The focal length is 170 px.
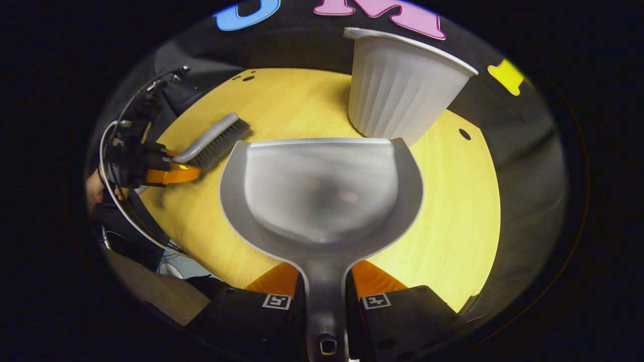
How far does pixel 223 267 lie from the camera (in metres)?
0.191

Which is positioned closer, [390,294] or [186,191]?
[390,294]

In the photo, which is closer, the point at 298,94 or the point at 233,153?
the point at 233,153

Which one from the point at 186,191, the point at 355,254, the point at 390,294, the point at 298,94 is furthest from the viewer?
the point at 298,94

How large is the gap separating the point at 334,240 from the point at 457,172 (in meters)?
0.328

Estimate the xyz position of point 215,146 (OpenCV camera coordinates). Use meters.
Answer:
(-0.197, -0.081, 0.239)

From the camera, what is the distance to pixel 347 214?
166mm

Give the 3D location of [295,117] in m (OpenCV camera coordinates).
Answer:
(-0.062, -0.172, 0.328)

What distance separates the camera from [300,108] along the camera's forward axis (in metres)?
0.341

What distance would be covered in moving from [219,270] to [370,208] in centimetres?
25.6

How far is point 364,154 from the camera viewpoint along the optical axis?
7.13 inches

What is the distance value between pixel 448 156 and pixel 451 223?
179 millimetres

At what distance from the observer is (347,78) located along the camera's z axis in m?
0.414

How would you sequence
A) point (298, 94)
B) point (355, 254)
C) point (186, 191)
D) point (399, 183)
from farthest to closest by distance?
point (298, 94) > point (186, 191) > point (399, 183) > point (355, 254)

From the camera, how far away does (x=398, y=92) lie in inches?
6.59

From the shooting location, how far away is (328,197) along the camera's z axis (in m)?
0.172

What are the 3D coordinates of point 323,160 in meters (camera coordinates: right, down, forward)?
(0.000, -0.031, 0.181)

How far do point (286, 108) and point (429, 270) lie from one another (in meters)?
0.478

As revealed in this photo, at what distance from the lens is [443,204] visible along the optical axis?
9.42 inches

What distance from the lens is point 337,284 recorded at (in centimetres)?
9.1

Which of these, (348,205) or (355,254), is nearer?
(355,254)

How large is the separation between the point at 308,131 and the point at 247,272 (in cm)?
31.1

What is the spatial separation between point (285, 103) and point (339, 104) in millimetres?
135
